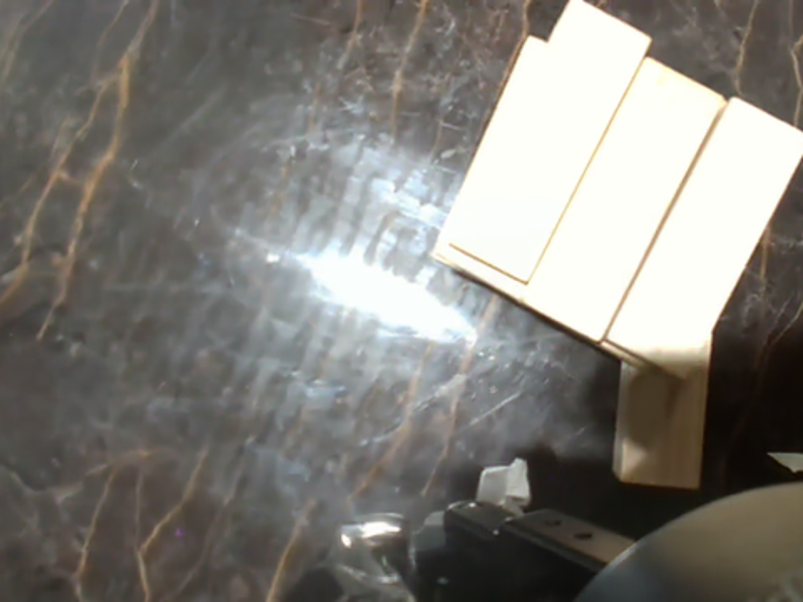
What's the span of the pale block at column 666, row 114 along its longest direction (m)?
0.08 m.
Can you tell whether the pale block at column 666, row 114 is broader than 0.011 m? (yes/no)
Yes.
